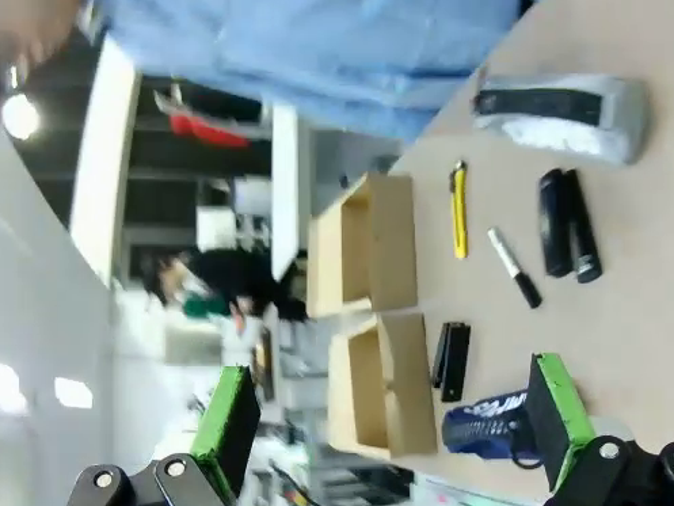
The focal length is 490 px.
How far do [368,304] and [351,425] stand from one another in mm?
260

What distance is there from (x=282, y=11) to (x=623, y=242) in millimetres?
526

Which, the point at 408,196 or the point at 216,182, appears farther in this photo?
the point at 216,182

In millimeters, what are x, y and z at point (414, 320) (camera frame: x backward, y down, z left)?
(-839, 117, -132)

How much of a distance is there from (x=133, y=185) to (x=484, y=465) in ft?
21.36

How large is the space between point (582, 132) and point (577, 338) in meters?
0.21

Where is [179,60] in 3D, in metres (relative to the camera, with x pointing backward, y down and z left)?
(-0.742, -0.313, 0.260)

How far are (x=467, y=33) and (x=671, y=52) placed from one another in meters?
0.36

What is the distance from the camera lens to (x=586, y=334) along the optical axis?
1.517ft

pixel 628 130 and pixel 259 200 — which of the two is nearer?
pixel 628 130

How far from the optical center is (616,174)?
1.395 feet

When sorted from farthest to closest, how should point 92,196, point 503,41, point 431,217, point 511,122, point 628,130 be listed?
point 92,196
point 431,217
point 503,41
point 511,122
point 628,130

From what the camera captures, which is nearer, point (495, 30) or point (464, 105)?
point (495, 30)

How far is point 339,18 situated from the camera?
2.105 feet

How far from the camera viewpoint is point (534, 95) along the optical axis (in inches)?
16.31

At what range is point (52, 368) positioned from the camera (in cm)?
362.2

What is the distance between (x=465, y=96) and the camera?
71.7 centimetres

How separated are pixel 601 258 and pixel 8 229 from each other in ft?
11.43

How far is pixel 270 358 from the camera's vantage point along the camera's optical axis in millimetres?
2620

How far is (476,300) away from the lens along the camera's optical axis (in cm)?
68.2

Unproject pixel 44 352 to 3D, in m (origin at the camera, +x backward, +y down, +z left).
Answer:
(-3.466, 0.801, 2.373)

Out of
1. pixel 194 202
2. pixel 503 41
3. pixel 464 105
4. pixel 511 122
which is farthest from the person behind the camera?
pixel 194 202

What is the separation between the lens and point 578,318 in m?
0.48
